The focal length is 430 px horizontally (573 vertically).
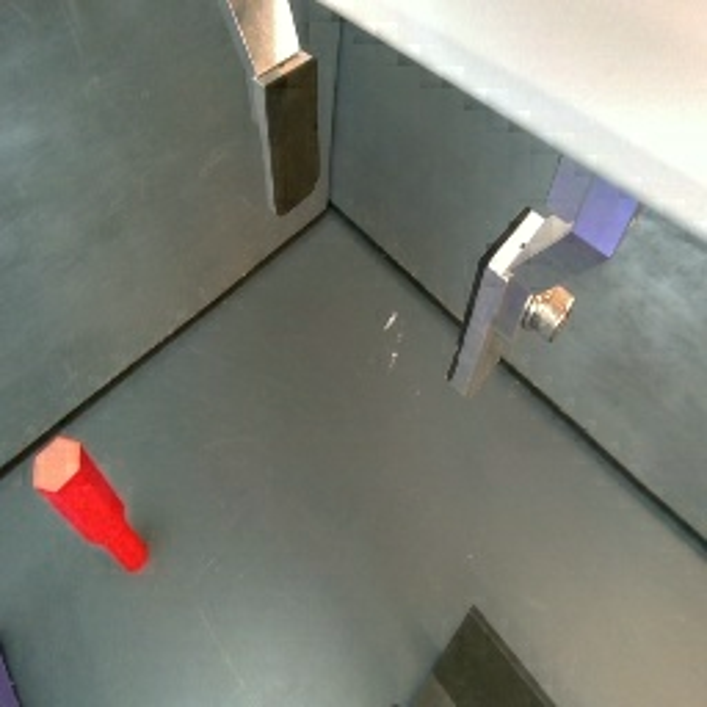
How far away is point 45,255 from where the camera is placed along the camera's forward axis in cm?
30.9

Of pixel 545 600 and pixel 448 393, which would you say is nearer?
pixel 545 600

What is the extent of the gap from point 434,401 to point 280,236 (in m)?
0.19

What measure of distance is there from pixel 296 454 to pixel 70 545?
15.5 centimetres

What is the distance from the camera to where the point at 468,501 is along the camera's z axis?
300 millimetres

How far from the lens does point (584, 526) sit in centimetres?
29.2

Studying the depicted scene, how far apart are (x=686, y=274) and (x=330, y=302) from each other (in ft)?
0.85

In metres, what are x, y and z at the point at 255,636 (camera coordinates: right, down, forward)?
(-0.054, 0.127, 0.259)

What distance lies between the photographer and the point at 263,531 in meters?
0.29

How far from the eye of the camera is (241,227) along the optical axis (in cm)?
38.6

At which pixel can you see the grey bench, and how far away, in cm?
(305, 470), 31.0 cm

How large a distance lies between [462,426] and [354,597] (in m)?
0.12

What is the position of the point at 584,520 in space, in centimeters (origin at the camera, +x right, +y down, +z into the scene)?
(16.3, 8.4, 29.3)

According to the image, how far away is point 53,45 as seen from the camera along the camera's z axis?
0.31 metres

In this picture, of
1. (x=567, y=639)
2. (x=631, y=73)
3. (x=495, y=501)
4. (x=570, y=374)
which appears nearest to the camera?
(x=631, y=73)

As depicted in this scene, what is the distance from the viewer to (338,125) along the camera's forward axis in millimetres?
426

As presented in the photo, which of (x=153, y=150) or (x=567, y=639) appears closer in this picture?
(x=567, y=639)

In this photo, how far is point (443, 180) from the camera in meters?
0.37

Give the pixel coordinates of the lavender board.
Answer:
(592,214)
